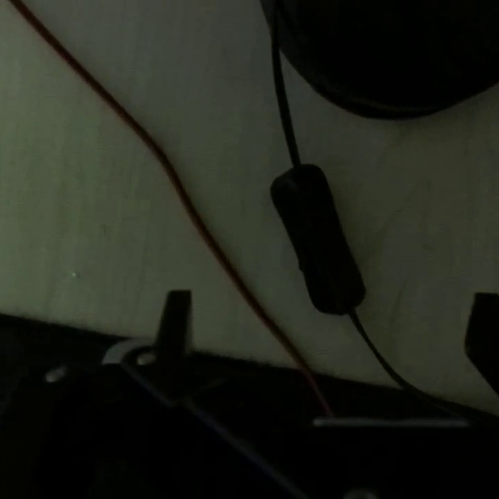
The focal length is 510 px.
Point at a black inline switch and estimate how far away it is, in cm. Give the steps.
Location: (299, 189)
Opposite edges: (291, 169), (347, 311)
Size in pixels = sqrt((347 - 291)^2 + (311 - 169)^2) = 153 px
True size: about 5.9 cm
Depth = focal length * true size / size in pixels = 510 * 5.9 / 153 = 19.7 cm
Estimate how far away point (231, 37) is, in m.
0.192
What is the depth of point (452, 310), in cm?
22.4
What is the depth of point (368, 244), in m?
0.214
